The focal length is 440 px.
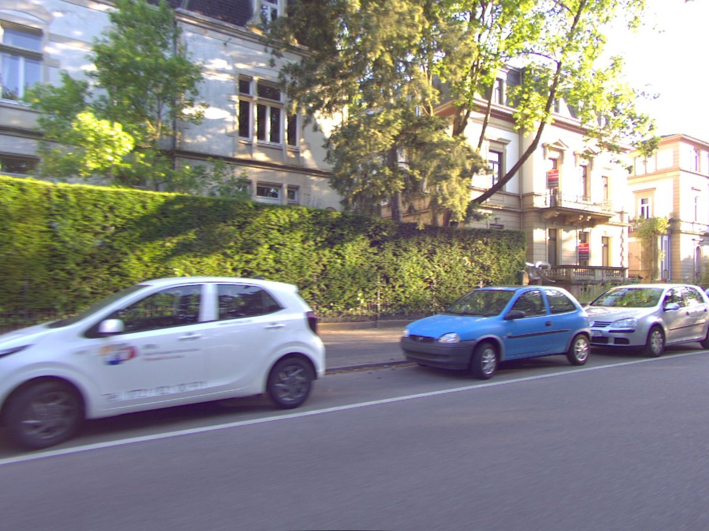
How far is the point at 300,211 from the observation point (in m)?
11.5

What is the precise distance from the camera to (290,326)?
5.08 metres

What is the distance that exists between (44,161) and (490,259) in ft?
44.8

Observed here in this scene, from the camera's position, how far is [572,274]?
23624mm

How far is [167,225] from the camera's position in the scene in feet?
32.3

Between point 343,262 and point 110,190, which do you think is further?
point 343,262

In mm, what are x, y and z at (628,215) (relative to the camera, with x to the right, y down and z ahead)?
(22411, -3928, 36407)

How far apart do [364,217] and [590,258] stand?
67.6 feet

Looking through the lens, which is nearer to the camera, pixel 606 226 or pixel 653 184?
pixel 606 226

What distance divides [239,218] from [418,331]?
5.86 m

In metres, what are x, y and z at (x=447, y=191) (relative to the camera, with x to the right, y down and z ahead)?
(2.42, -1.86, 11.46)

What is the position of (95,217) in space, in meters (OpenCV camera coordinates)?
(-5.51, -0.97, 9.14)

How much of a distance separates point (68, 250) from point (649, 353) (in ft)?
38.0

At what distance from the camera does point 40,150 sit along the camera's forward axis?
13489 millimetres

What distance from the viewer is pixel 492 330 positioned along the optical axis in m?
7.03

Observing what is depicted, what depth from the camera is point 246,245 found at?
1084 centimetres

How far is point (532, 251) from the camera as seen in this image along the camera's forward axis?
81.1 ft

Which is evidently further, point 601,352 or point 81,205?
point 81,205

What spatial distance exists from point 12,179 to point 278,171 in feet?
32.3

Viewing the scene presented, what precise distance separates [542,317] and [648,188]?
3695 cm

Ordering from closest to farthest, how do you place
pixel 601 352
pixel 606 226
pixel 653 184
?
1. pixel 601 352
2. pixel 606 226
3. pixel 653 184

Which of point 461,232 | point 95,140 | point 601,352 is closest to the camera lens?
point 601,352

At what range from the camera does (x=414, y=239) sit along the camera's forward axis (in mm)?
13748
